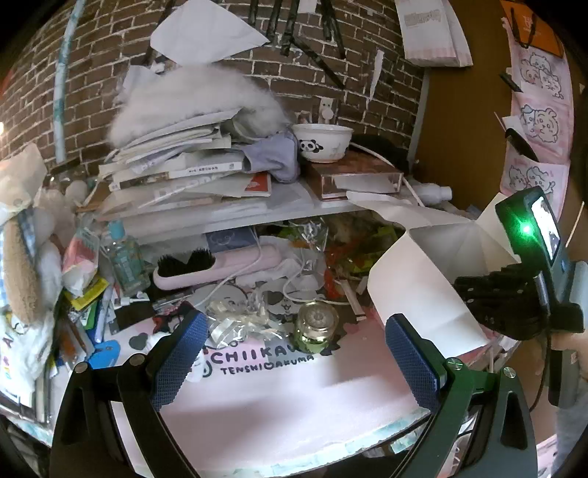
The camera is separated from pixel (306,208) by 344 mm.
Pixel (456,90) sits 408 mm from the camera.
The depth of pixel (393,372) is 226 mm.
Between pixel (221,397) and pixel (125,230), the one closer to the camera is pixel (221,397).
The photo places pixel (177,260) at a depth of 281 mm.
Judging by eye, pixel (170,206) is 303 mm from the camera.
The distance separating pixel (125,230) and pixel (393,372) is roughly 421 mm.
